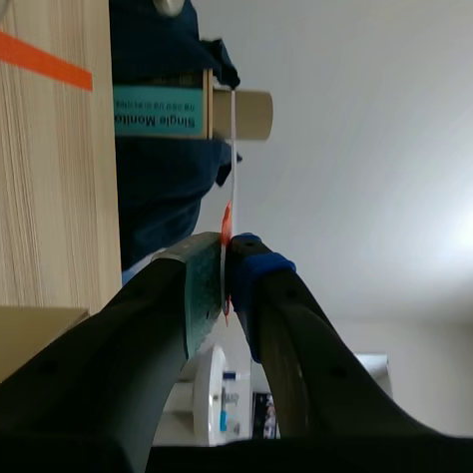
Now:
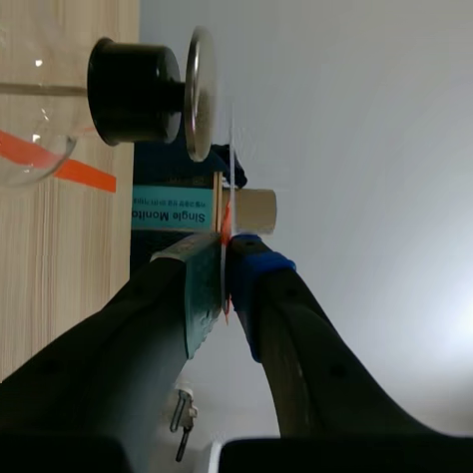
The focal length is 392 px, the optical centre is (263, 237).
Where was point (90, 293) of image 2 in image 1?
[73, 204]
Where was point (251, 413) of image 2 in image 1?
hidden
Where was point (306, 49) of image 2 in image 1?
out of view
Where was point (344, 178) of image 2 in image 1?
[346, 80]
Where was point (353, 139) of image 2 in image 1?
[358, 35]
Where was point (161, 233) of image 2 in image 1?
[147, 138]
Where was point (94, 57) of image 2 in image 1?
moved
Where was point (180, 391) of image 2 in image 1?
hidden
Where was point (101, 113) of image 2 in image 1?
moved
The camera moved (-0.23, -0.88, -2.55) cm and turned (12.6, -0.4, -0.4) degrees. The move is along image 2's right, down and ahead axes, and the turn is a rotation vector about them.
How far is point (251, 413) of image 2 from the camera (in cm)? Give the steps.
Match in image 1: hidden, so can't triangulate
Depth by eye ~ 244.3 cm
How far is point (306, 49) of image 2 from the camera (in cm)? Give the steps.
Match in image 1: out of view, so can't triangulate
Depth by eye ~ 90.1 cm
